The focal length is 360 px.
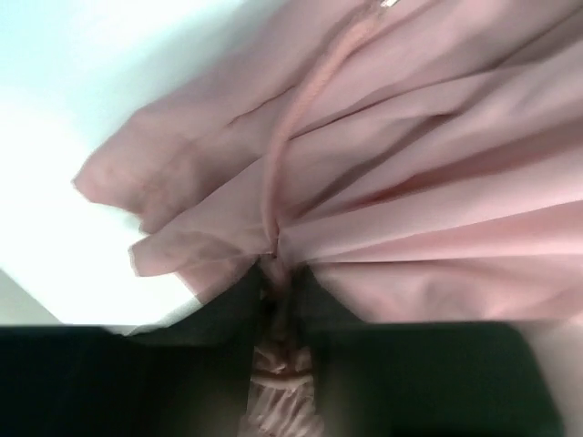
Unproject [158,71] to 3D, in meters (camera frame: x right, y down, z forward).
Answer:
(-0.052, -0.059, 0.136)

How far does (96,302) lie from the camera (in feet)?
0.821

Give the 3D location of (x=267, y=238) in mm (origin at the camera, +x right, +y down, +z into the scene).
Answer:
(-11, 6, 143)

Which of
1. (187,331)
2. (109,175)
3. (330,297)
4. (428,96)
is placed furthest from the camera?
(109,175)

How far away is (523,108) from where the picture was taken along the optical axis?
109 millimetres

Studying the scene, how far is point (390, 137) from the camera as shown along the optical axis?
0.409ft

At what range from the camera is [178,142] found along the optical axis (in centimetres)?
14.8

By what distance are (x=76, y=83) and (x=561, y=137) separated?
18.1 centimetres

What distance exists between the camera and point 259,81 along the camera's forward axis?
0.125m

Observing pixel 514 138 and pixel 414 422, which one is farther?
pixel 514 138

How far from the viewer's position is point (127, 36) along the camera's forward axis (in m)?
0.130

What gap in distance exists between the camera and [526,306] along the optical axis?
0.149 m

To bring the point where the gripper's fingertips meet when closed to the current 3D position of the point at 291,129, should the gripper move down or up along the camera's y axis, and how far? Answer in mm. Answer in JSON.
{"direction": "up", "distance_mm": 50}

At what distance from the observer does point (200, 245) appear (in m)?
0.158

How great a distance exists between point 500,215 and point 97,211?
19.0cm

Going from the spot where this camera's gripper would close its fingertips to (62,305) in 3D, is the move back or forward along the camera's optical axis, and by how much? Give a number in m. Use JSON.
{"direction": "forward", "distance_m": 0.113}

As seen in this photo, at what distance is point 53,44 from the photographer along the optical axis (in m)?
0.138

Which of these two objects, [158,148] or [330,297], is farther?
[158,148]

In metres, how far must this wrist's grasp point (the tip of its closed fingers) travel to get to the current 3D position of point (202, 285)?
0.049

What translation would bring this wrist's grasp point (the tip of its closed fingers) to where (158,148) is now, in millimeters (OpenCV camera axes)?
(-52, -48, 3)

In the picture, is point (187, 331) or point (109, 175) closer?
point (187, 331)

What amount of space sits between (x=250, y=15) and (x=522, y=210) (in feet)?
0.369

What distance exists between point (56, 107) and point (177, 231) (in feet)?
0.250

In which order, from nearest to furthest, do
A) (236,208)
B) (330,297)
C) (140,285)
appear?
(330,297)
(236,208)
(140,285)

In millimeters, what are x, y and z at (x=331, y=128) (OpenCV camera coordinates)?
(13, -34, 126)

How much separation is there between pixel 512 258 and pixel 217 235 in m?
0.118

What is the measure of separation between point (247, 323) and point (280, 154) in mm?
73
